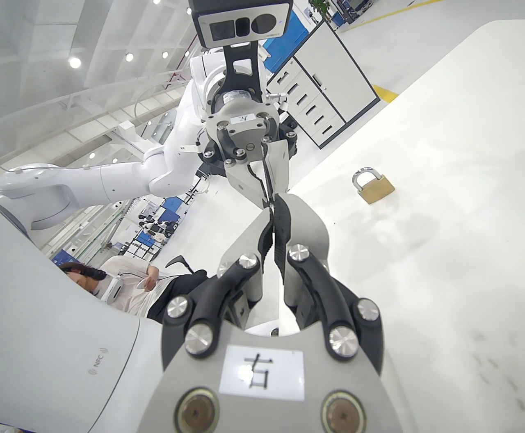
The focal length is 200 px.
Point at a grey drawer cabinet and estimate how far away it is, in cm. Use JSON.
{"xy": [323, 94], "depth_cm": 190.0}
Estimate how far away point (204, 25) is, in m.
0.129
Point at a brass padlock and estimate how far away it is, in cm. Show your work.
Location: (373, 186)
Edges: (359, 194), (382, 174)
Apparent span = √((382 − 359)² + (194 − 174)²) = 30 px
Actual span ≈ 4.4 cm
Depth = focal length × actual span ÷ apparent span = 200 × 4.4 ÷ 30 = 29.3 cm
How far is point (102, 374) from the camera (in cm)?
26.7
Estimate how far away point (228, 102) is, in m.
0.201
